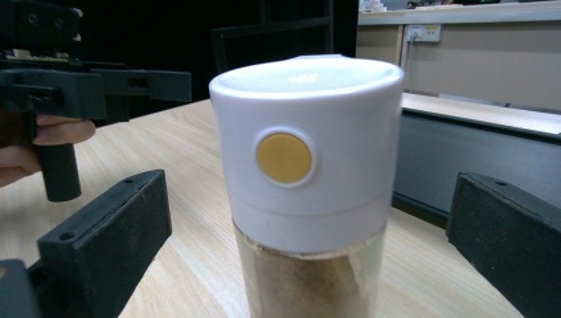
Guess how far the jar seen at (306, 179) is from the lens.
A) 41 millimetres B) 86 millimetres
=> B
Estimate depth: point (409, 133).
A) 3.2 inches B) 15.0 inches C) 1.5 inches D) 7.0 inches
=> B
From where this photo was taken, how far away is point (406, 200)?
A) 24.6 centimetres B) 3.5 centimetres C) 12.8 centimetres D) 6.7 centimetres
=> A
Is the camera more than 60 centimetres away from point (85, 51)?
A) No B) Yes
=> B
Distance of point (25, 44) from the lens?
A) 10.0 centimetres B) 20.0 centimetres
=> B
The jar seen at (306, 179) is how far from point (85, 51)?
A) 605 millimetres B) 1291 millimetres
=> B
